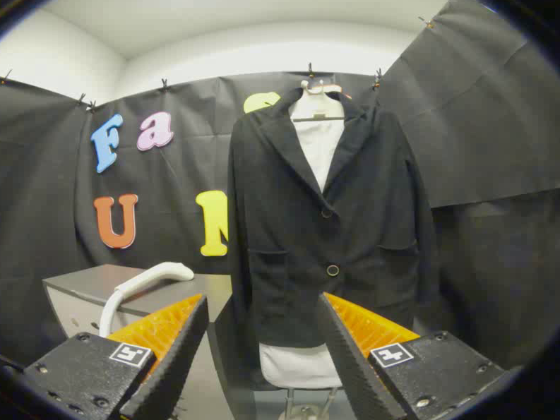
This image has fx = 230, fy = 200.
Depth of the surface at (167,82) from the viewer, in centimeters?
93.5 cm
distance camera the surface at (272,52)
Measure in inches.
46.1 in
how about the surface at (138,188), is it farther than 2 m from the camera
no
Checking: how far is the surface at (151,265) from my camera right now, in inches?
34.1 in
